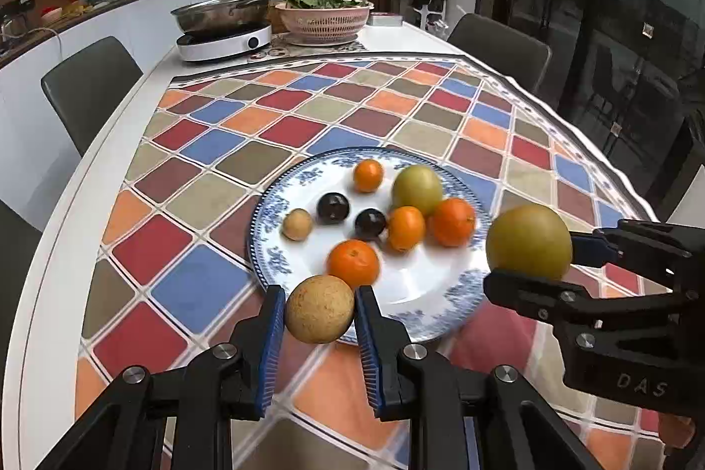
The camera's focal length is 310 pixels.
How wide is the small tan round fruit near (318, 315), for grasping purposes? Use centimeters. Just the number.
2.6
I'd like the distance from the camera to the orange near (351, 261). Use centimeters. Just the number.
20.6
